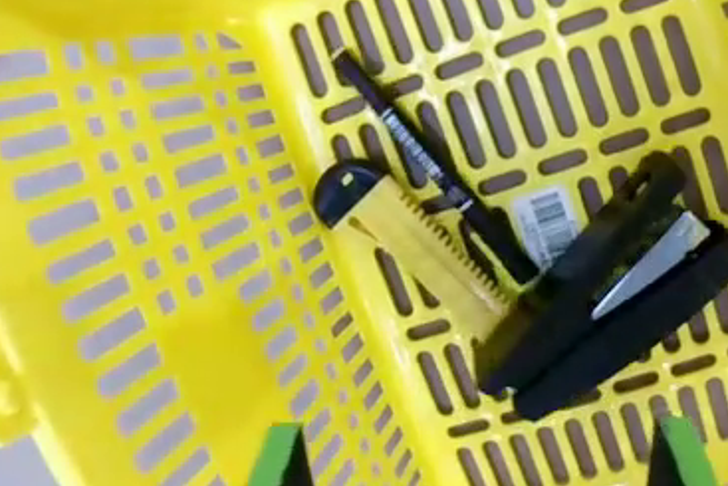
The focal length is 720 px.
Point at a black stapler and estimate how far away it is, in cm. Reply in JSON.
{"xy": [643, 268], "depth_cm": 27.4}
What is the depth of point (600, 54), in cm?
29.1
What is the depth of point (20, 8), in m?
0.180
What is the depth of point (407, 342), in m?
0.333
